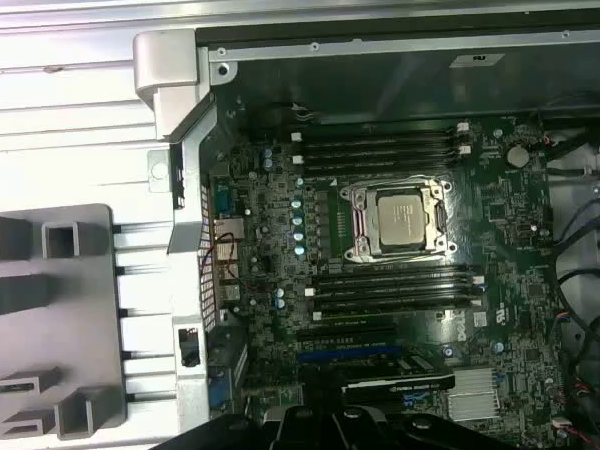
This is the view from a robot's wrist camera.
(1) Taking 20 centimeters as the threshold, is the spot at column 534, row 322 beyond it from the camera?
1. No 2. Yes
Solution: 2
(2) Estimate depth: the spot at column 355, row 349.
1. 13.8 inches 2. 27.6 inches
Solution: 1
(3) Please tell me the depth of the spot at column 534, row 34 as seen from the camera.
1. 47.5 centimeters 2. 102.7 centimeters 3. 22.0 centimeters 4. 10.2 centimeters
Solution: 3
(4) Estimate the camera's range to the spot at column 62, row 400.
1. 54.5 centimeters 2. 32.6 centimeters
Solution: 2
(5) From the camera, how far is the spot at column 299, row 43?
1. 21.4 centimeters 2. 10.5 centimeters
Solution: 1
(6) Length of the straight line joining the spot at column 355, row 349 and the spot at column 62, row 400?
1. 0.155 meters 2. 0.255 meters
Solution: 2
